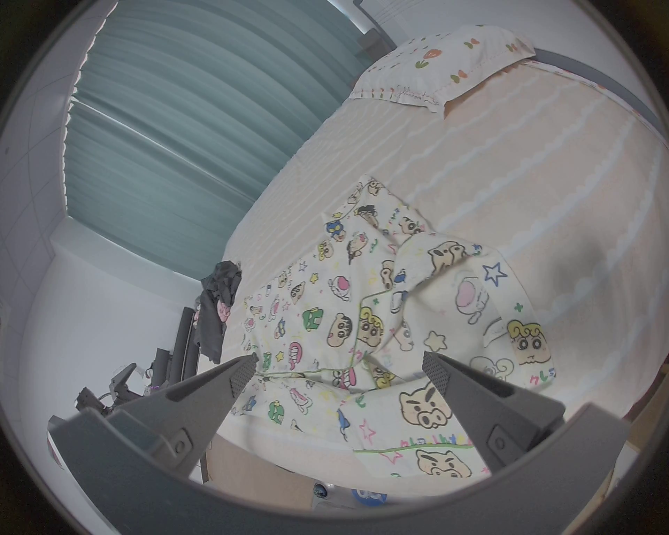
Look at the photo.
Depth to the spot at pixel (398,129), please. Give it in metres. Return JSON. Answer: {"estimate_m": 0.358}
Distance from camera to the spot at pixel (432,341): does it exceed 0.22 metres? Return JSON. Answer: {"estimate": false}
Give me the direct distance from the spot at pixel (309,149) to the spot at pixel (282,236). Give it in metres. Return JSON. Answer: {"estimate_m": 0.578}
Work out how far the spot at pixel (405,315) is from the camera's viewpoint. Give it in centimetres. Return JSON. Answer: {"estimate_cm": 19.2}
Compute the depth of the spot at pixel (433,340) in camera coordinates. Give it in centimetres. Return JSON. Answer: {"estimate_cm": 16.4}
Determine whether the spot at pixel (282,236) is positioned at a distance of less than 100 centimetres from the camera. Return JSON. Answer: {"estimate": true}
